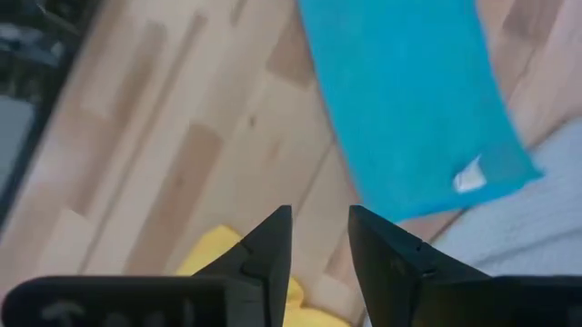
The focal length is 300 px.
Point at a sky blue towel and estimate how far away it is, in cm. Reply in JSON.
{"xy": [416, 109], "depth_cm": 26.0}
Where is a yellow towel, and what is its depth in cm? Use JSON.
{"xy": [221, 239], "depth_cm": 27.7}
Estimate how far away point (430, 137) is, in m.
0.258
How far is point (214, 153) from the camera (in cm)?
28.4
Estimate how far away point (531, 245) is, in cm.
24.6
